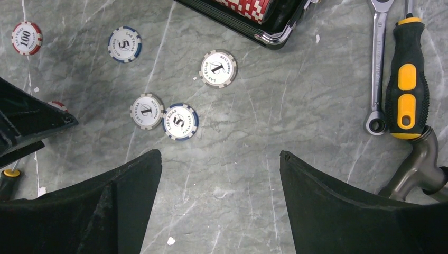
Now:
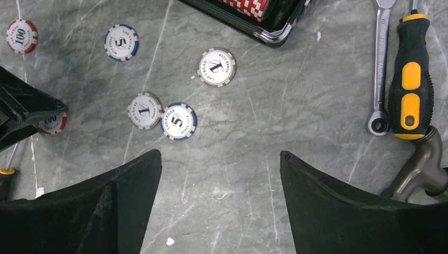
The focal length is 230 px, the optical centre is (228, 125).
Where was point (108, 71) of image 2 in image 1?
[111, 72]
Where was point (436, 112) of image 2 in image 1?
[431, 112]
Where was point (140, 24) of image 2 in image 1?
[143, 26]
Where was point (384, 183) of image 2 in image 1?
[382, 182]
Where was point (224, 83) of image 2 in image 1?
[225, 84]
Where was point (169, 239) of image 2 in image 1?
[170, 238]
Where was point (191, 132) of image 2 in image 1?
[193, 132]
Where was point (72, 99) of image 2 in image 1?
[75, 100]
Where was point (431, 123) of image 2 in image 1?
[427, 123]
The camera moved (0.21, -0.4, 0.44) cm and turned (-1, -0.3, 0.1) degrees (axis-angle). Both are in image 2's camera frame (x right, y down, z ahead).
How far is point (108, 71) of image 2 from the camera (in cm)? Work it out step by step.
In image 1: (111, 72)
Lens distortion: small
Corrected for the turn = (111, 72) rotated by (1, 0.3, -0.1) degrees = (112, 68)
Disparity in x = 112 - 108 = 4 px, too small to triangulate
Depth by eye: about 25.6 cm
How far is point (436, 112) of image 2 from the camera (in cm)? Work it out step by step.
In image 1: (431, 112)
Lens distortion: small
Corrected for the turn = (431, 112) rotated by (1, 0.3, -0.1) degrees = (433, 108)
Disparity in y = 108 - 112 = -4 px, too small to triangulate
Depth by eye: about 20.3 cm
